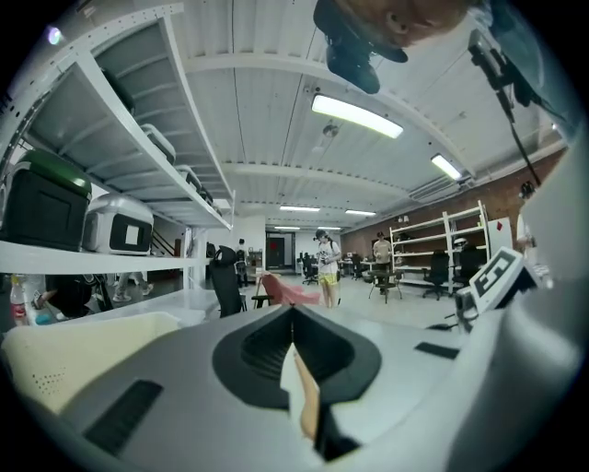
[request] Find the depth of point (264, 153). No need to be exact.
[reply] 2.2 metres
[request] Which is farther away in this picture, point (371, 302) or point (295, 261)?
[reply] point (295, 261)
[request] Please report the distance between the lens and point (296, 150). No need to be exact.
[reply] 2.2 metres
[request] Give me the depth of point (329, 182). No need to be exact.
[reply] 3.2 metres
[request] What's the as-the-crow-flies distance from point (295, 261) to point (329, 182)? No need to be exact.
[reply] 3.1 metres
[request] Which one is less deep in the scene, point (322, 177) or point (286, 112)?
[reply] point (286, 112)
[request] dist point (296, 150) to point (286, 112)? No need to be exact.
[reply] 0.8 metres
